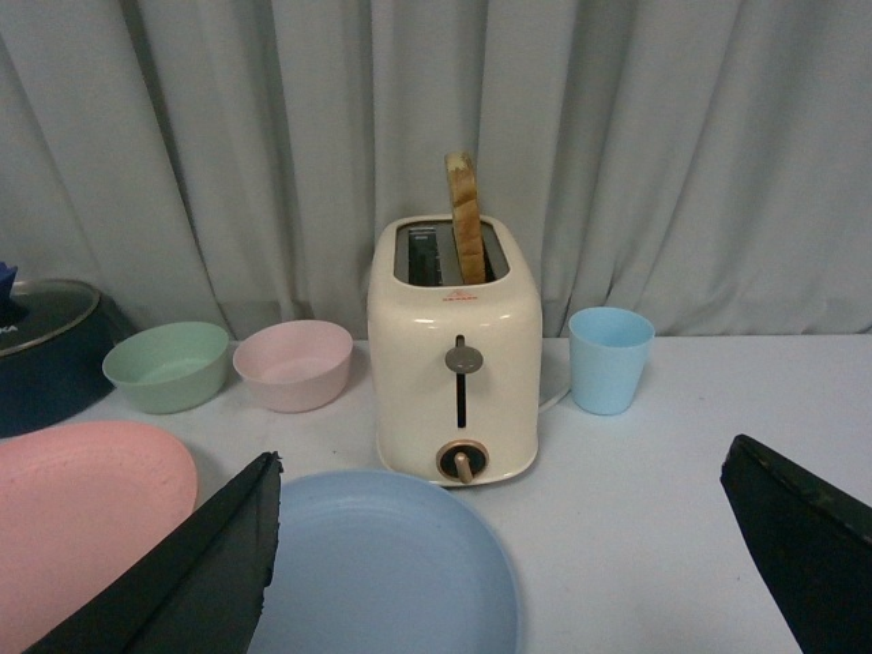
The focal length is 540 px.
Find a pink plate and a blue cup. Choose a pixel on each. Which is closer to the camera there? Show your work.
Pink plate: pixel (96, 493), depth ≈ 43.3 cm
Blue cup: pixel (609, 394), depth ≈ 49.3 cm
Compare the depths: 43.3 < 49.3
Closer: pink plate
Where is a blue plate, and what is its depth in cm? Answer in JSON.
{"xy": [388, 566], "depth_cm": 37.2}
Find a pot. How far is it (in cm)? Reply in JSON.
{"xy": [59, 326], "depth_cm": 50.4}
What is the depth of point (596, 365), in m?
0.48
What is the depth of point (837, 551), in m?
0.07
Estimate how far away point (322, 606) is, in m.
0.35
